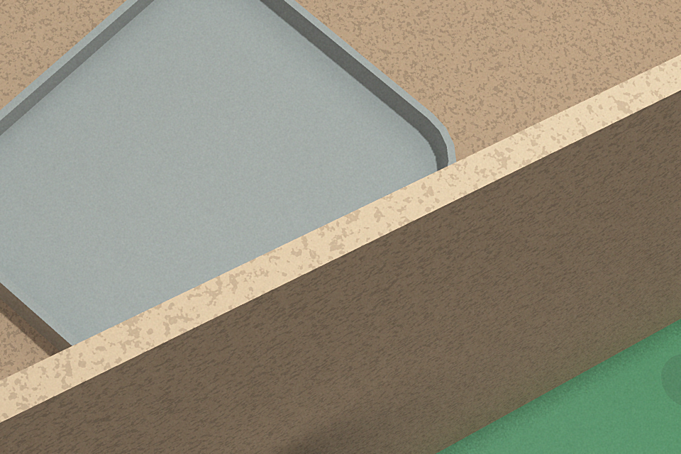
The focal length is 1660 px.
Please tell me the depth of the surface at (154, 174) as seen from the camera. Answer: 0.475 m
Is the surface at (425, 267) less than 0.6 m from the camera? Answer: yep
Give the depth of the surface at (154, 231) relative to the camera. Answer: 0.468 m
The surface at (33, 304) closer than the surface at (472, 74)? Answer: yep
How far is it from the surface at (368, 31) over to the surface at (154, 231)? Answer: 0.097 m
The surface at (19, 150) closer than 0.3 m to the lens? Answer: nope
